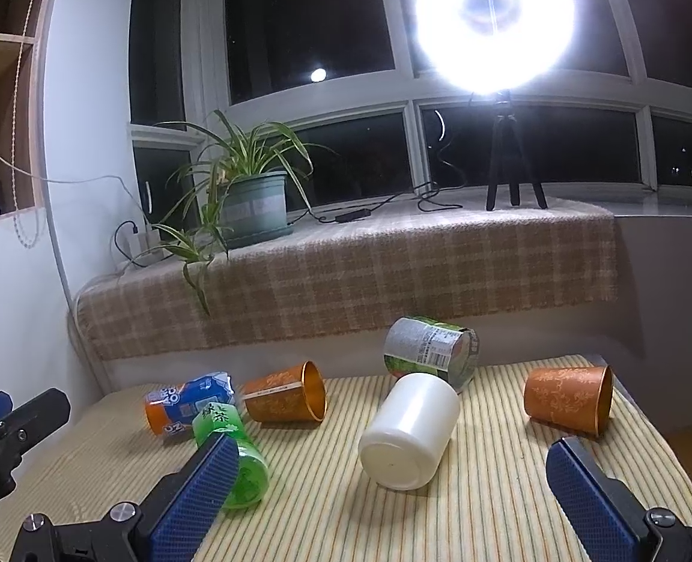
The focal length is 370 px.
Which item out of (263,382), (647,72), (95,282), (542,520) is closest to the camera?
(542,520)

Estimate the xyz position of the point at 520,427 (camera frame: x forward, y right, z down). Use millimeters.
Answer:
(317, 172, 143)

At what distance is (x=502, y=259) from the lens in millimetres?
437

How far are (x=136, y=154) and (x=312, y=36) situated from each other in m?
0.702

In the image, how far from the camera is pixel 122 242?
73.2cm

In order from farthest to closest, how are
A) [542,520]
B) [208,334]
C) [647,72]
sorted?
[647,72]
[208,334]
[542,520]

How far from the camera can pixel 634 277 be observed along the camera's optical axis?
407mm

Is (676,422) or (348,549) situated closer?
(348,549)

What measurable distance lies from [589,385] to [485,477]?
0.125 metres

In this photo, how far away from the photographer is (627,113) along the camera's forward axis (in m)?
0.928

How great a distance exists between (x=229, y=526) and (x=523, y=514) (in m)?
0.250

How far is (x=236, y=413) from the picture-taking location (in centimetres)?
36.8

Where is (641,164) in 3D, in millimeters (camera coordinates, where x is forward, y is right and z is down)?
(961, 1017, -457)

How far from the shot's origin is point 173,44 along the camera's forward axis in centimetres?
106.5

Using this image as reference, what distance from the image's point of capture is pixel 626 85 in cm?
89.0

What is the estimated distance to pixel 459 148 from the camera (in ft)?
3.579

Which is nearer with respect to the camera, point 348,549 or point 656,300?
point 348,549

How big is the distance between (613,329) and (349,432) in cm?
39.8

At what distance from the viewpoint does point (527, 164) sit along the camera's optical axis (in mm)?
485

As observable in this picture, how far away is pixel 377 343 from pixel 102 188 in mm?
698

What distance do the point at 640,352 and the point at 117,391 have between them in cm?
89.6

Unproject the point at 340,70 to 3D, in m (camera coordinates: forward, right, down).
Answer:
(1.098, -0.036, -0.705)

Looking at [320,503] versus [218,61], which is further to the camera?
[218,61]
